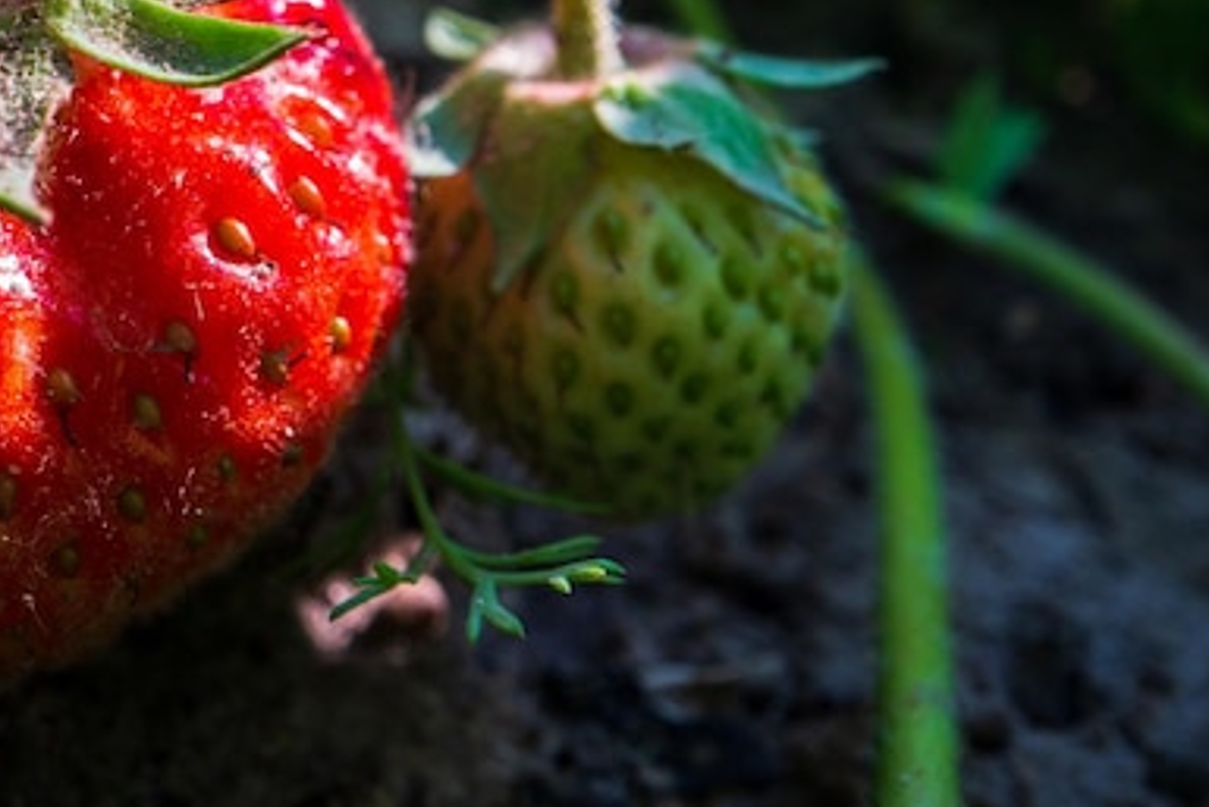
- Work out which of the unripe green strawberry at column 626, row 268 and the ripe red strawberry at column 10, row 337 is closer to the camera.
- The ripe red strawberry.
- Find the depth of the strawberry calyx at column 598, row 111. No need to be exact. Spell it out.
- One hundred sixty-one millimetres.
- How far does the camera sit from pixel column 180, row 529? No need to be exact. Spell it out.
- One hundred forty-two millimetres.
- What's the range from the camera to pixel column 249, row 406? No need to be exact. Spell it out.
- One hundred forty-two millimetres.
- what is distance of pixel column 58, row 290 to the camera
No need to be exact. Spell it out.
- One hundred thirty-eight millimetres.
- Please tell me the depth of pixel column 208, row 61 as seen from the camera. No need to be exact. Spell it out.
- One hundred thirty-seven millimetres.
